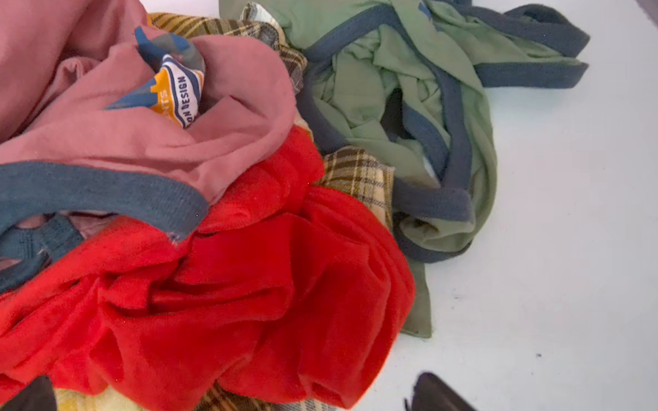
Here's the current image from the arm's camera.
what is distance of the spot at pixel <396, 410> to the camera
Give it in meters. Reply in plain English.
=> From the viewpoint of this photo, the spot at pixel <396, 410> is 0.240 m away.
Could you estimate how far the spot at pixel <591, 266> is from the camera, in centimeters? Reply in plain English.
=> The spot at pixel <591, 266> sits 28.0 cm from the camera.
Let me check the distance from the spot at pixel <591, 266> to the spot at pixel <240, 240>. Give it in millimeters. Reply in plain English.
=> A string stretched from the spot at pixel <591, 266> to the spot at pixel <240, 240> would measure 222 mm.
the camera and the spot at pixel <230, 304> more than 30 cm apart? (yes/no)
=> No
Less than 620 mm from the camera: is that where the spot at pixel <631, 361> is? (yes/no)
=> Yes
